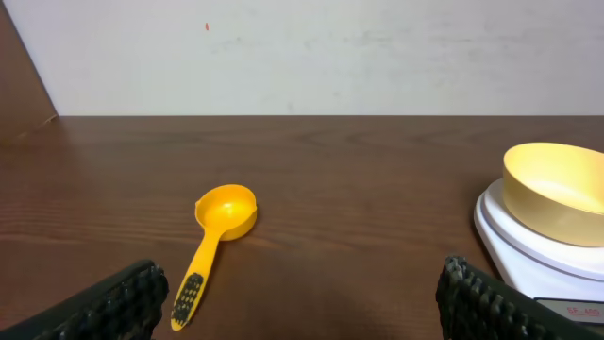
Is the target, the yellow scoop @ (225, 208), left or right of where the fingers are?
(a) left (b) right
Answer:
a
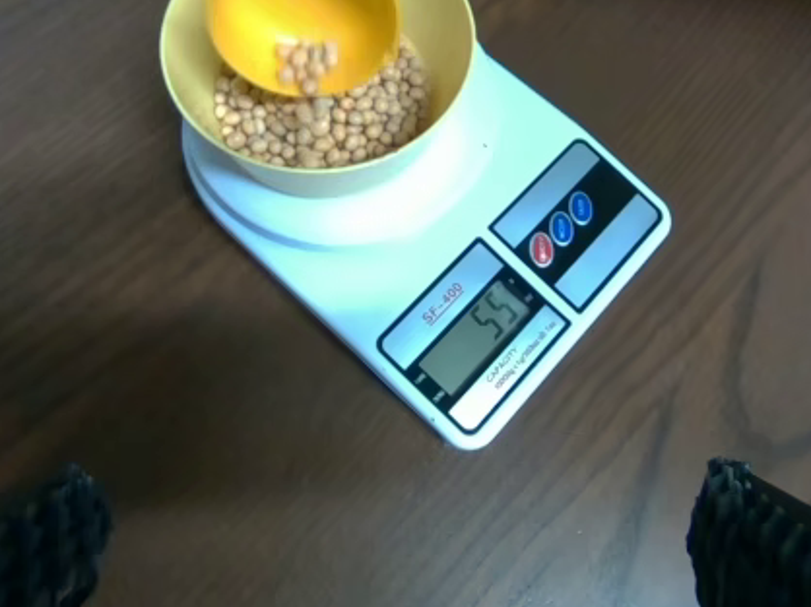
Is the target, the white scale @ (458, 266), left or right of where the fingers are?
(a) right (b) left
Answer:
a
